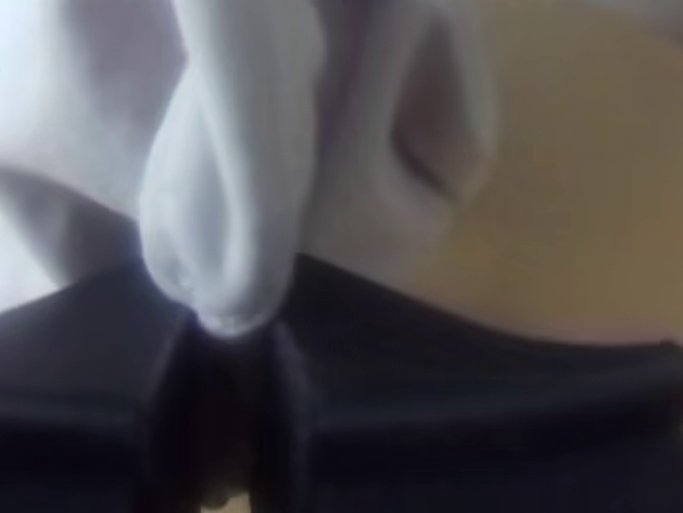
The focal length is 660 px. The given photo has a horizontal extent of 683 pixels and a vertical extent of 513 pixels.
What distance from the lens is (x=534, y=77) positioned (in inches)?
12.13

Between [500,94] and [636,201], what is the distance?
8.3cm

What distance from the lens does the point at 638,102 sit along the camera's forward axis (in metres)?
0.318

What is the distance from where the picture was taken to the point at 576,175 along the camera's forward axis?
0.282m

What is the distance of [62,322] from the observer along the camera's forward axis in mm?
61

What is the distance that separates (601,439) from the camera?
0.047m

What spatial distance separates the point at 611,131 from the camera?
0.992 ft

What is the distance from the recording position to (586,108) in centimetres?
30.6

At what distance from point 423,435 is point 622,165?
0.284 m

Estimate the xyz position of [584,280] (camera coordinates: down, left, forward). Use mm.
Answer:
(14, -98, 256)

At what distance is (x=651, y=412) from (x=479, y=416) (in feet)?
0.051

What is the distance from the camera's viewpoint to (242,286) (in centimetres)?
7.5

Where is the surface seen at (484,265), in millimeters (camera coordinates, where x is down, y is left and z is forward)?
(5, -55, 250)

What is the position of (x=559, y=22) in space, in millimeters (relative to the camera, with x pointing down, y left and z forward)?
(-123, -125, 337)

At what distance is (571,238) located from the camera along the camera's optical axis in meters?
0.265

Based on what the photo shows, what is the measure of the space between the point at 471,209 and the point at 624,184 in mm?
85
